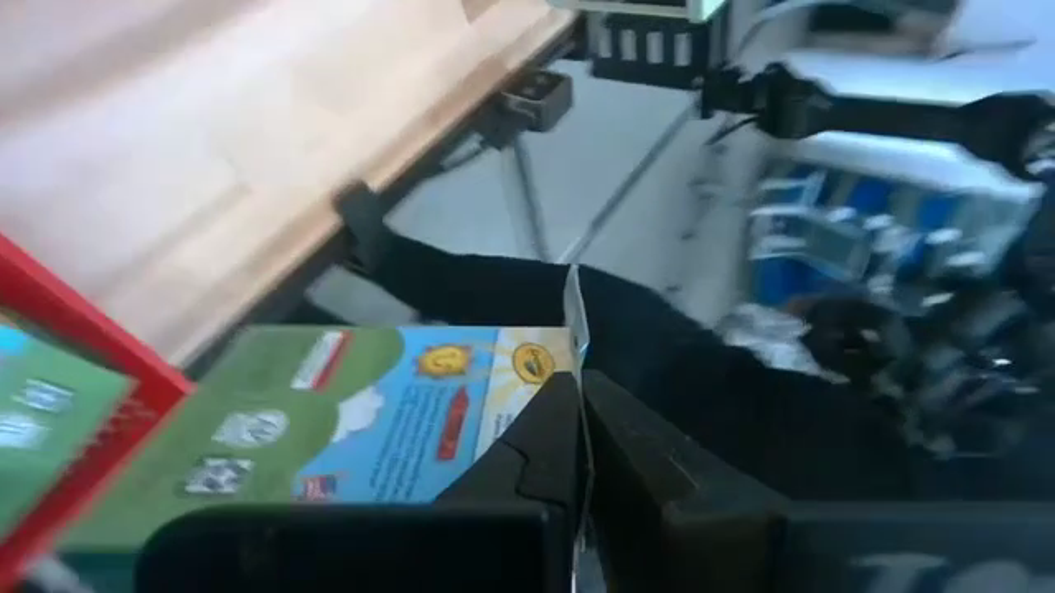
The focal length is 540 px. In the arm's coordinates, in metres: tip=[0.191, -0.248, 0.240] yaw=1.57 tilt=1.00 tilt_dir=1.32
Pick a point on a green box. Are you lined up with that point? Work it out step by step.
Green box: pixel (388, 419)
Where the gripper would land if lowered vertically: (76, 176)
Gap right in the picture ≈ -0.020 m, after correcting for the viewing angle (in raw pixels, the point is right of the landing spot)
Gap up in the picture ≈ -0.011 m
Picture right, in the arm's axes = (cos(yaw), sin(yaw)) = (cos(1.57), sin(1.57)) = (0.001, 1.000)
Picture up, in the arm's axes = (-sin(yaw), cos(yaw)) = (-1.000, 0.001)
Move = gap right × picture right + gap up × picture up = -0.020 × (0.001, 1.000) + (-0.011) × (-1.000, 0.001) = (0.011, -0.020) m
Target = tip + move = (0.191, -0.248) + (0.011, -0.020) = (0.202, -0.268) m
Distance to move = √(0.011² + (-0.020)²) = 0.023 m
Lined up (within 0.02 m)? 0.023 ≥ 0.02, so no
